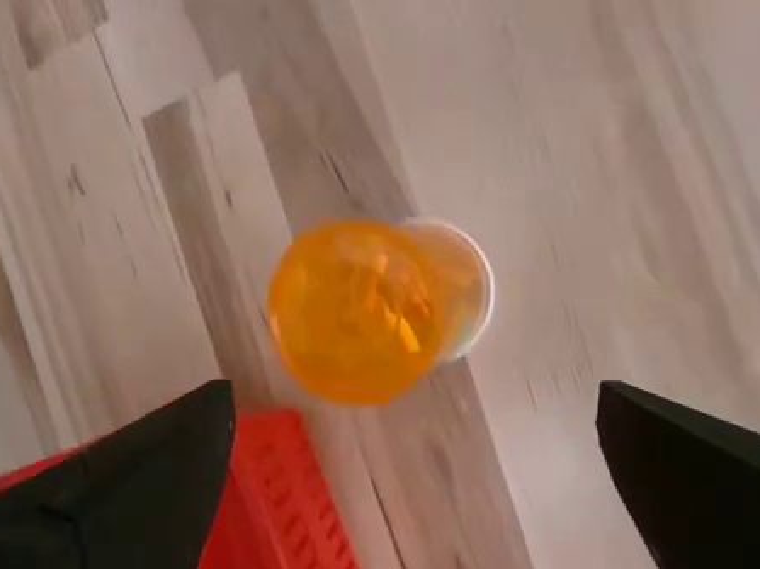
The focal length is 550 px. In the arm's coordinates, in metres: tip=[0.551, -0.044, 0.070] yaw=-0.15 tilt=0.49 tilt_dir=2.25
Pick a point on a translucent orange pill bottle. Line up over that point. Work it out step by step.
Translucent orange pill bottle: at (383, 287)
Where the gripper would land: (483, 360)
Error right in the image ≈ -0.008 m
Error up in the image ≈ 0.022 m
Image right, in the arm's axes = (cos(yaw), sin(yaw)) = (cos(-0.15), sin(-0.15)) = (0.989, -0.149)
Image up, in the arm's axes = (-sin(yaw), cos(yaw)) = (0.149, 0.989)
Move = error right × image right + error up × image up = -0.008 × (0.989, -0.149) + 0.022 × (0.149, 0.989) = (-0.005, 0.023) m
New position = tip + move = (0.551, -0.044) + (-0.005, 0.023) = (0.546, -0.021) m
Distance to move = √((-0.005)² + 0.023²) = 0.024 m
Lined up already (within 0.02 m)? 0.024 ≥ 0.02, so no
